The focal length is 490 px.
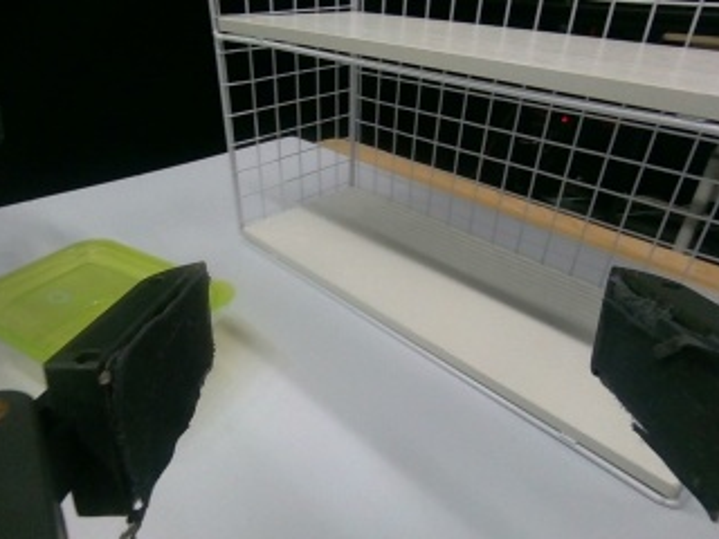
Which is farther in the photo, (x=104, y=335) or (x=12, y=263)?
(x=12, y=263)

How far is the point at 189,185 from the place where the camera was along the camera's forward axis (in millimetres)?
594

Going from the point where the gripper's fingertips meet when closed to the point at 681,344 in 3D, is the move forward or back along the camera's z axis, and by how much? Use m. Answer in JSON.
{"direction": "back", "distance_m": 0.041}

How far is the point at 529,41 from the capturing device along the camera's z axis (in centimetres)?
32.2

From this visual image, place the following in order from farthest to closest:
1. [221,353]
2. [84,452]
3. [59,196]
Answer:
1. [59,196]
2. [221,353]
3. [84,452]

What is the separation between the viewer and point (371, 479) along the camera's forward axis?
0.27 meters

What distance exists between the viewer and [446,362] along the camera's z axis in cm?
33.9

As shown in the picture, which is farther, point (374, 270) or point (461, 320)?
point (374, 270)

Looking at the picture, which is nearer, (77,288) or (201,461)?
(201,461)

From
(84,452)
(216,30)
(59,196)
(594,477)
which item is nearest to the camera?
(84,452)

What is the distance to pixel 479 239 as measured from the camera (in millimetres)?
467

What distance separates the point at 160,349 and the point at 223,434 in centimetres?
23.5

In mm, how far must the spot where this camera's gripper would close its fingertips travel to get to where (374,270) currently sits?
306

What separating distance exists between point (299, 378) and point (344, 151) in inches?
18.03

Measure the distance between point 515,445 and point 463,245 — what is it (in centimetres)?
21.0

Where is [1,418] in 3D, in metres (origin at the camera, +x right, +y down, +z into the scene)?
(-0.045, 0.019, 0.060)

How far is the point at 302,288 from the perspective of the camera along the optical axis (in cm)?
41.8

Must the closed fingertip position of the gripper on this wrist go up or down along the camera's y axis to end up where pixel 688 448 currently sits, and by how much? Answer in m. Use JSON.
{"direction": "down", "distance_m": 0.018}

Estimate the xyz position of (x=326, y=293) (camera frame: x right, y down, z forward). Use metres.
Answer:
(-0.027, 0.020, 0.411)

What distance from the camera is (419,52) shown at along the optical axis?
277mm

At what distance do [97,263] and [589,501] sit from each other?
39.3cm

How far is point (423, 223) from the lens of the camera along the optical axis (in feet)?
1.62

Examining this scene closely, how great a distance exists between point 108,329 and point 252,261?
38.8cm

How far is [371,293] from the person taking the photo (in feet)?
1.28

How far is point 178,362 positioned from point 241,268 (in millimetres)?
370

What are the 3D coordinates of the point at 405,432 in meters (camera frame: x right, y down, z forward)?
(0.028, 0.098, 0.294)

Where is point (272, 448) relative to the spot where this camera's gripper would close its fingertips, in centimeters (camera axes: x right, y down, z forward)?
(-5.8, 9.5, 16.8)
